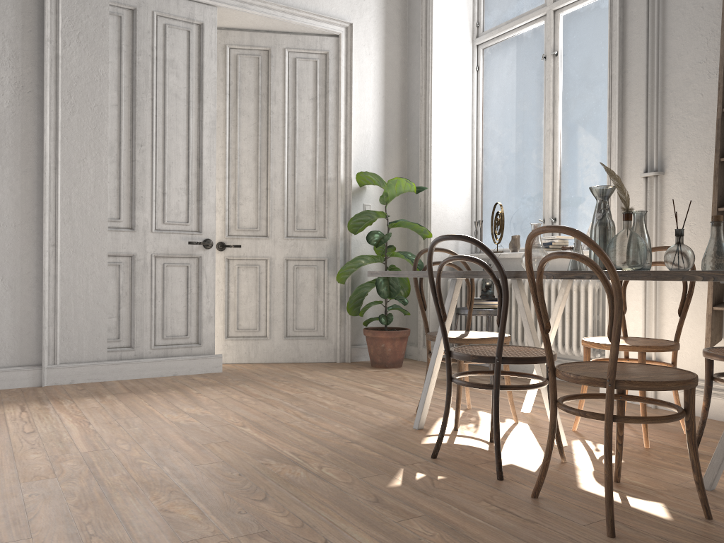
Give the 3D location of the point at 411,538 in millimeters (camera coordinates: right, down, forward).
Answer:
(142, 756, 1812)

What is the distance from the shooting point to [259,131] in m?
5.31

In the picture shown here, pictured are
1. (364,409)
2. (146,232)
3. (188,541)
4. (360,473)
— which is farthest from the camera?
(146,232)

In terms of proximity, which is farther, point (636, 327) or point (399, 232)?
point (399, 232)

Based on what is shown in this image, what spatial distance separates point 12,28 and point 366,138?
2764 mm

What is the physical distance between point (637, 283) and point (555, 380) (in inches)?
76.6

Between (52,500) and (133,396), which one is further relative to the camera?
(133,396)

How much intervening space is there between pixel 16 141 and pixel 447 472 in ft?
11.5

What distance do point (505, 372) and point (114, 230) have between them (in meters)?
3.02

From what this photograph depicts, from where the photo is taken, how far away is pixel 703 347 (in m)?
3.41

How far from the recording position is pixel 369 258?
518 centimetres

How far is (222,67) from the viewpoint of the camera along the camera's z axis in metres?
5.25

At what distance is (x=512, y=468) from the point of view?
2.48m

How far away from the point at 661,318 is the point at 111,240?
3.63 meters

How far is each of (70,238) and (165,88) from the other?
1309 millimetres

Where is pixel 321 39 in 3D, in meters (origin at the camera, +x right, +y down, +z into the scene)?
(-0.35, -2.03, 5.37)

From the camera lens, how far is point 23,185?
13.6 feet

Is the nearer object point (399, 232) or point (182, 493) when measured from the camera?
point (182, 493)

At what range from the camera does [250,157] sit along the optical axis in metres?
5.31

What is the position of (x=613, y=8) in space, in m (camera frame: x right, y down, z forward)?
(1.56, -1.67, 3.90)

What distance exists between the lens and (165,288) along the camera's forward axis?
4.65 metres

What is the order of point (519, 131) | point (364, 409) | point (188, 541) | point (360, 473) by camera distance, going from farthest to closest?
1. point (519, 131)
2. point (364, 409)
3. point (360, 473)
4. point (188, 541)

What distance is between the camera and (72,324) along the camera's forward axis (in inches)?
169
